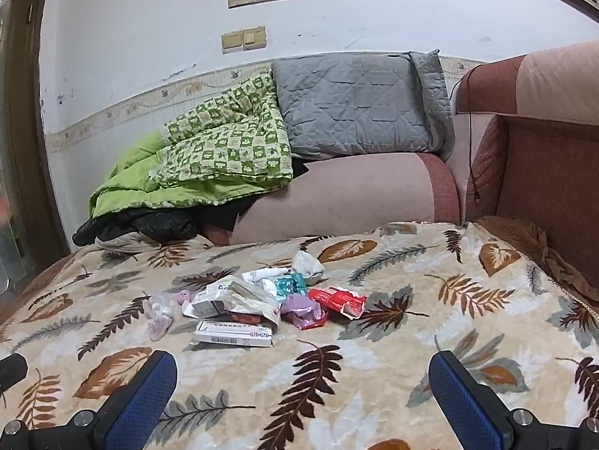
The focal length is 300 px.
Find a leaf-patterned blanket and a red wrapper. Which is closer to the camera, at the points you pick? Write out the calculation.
Leaf-patterned blanket: pixel (314, 448), depth ≈ 25.6 cm
Red wrapper: pixel (339, 299), depth ≈ 45.0 cm
Compare the depths: 25.6 < 45.0
Closer to the camera: leaf-patterned blanket
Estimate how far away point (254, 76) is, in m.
0.89
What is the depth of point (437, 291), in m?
0.48
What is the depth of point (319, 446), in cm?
25.8
